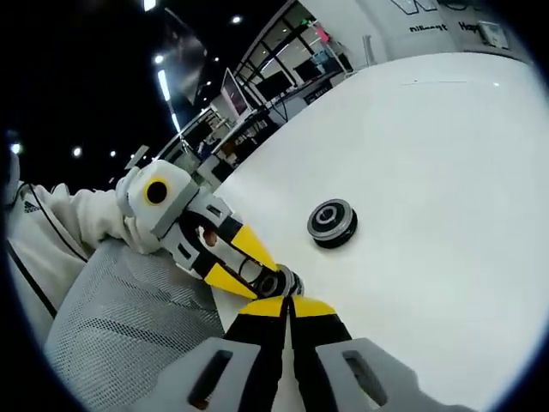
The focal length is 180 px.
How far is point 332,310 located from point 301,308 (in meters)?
0.02

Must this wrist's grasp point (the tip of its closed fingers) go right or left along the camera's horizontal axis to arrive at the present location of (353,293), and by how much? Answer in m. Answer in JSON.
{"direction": "right", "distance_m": 0.044}

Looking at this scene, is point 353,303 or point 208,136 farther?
point 208,136

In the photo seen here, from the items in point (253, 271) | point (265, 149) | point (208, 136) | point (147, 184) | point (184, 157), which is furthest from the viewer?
point (184, 157)

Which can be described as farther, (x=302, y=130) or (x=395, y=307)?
(x=302, y=130)

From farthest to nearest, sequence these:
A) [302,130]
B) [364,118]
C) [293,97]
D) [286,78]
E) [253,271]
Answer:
[286,78] > [293,97] > [302,130] > [364,118] > [253,271]

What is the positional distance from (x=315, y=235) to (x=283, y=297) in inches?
2.34

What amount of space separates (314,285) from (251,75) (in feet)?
17.31

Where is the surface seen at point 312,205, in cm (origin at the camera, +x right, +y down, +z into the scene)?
(3.4, -0.6, 20.4)

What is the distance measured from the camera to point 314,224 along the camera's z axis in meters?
0.15

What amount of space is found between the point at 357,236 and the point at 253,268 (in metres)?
0.12

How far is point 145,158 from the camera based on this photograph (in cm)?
420.5

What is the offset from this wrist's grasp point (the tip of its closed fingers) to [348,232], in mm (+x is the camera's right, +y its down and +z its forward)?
(47, -45, 9)

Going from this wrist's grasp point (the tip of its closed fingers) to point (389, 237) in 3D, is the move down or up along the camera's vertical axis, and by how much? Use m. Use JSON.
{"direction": "up", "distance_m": 0.042}

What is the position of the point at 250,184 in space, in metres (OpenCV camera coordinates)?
(-0.070, -0.059, 0.393)

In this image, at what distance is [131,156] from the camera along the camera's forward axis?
3.36m

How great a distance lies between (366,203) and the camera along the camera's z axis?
154 mm

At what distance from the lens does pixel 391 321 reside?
78 mm

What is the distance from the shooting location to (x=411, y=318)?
0.07 metres

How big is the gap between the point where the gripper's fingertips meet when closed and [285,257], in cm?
5.2

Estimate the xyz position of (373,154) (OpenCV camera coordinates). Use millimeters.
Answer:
(109, -68, 193)

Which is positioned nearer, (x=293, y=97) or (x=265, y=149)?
(x=265, y=149)

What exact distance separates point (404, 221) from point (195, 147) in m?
3.92

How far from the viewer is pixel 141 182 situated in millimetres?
132

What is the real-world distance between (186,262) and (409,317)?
181 mm

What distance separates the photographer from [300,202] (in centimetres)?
22.2

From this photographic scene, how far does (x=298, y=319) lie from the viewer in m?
0.08
